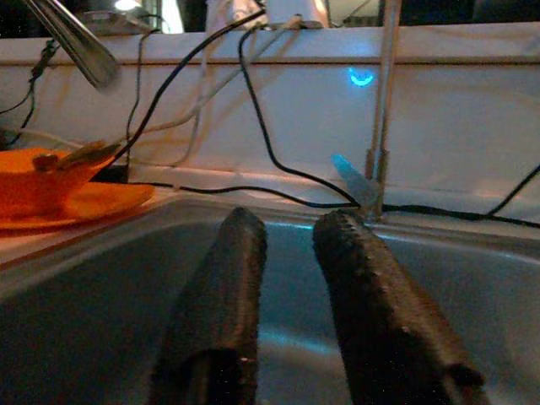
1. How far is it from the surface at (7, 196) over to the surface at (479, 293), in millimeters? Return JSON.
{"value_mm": 509}
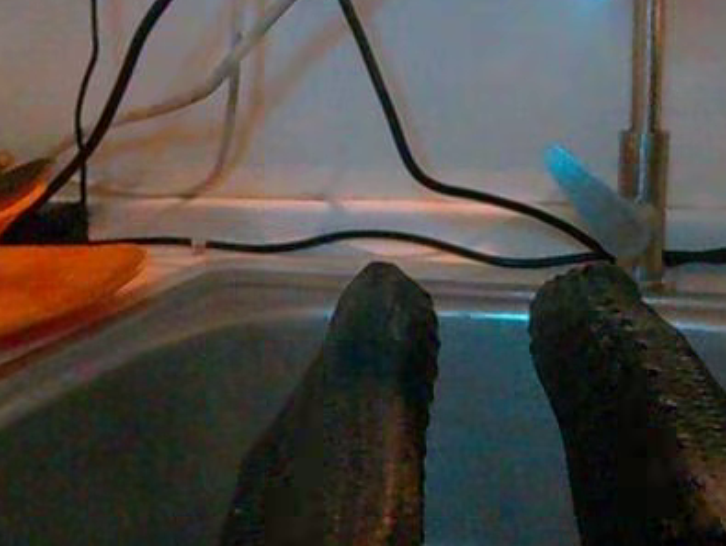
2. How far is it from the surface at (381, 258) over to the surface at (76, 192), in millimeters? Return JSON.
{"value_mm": 250}
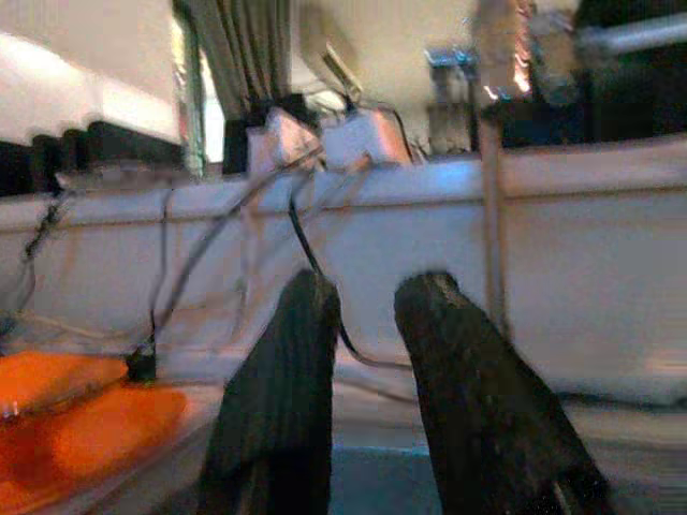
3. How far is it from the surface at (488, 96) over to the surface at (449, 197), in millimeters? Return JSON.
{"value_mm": 225}
